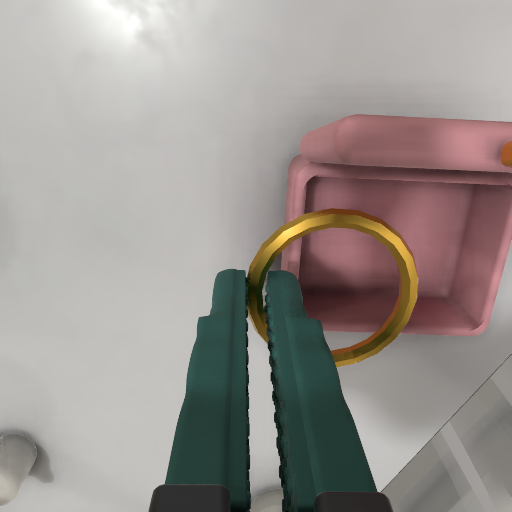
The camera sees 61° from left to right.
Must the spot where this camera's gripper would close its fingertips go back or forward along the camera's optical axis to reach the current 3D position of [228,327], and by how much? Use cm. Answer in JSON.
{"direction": "back", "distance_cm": 4.6}

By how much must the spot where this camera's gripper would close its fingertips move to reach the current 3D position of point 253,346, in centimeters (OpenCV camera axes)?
(-0.1, 4.1, 9.4)

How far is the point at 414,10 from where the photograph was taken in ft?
0.657

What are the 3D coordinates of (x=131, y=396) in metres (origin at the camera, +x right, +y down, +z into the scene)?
(-0.078, 0.088, 0.273)

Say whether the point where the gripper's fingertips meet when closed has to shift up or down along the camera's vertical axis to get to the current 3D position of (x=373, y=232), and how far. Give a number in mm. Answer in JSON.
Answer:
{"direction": "up", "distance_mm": 21}

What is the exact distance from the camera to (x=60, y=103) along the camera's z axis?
212mm

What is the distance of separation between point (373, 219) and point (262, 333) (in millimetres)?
60

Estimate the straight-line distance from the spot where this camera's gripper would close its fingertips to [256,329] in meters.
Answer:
0.016

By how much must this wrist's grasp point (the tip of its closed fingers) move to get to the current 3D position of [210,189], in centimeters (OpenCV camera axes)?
(-2.4, -4.8, 6.0)

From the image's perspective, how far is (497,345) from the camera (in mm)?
264

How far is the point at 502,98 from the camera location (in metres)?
0.214

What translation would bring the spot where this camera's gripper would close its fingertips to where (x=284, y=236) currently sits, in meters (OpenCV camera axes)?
(0.010, -0.020, -0.013)

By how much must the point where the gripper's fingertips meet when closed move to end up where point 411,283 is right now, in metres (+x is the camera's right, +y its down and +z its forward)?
(0.058, -0.003, -0.005)

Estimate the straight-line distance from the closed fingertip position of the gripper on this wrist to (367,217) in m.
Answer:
0.050

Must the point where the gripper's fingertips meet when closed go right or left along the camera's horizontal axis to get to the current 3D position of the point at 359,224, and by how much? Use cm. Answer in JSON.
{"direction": "right", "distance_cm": 3.7}

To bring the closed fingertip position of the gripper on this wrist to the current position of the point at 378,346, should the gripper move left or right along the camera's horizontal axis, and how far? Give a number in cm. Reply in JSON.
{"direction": "right", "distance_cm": 4.9}

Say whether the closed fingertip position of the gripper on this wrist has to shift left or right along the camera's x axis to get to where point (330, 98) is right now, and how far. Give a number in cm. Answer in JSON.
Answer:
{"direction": "right", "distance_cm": 3.7}

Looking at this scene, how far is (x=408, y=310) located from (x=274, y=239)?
0.059 meters

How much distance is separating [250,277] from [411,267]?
2.35 inches

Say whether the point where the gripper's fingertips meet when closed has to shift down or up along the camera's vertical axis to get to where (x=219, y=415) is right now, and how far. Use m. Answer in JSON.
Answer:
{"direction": "down", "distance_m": 0.020}
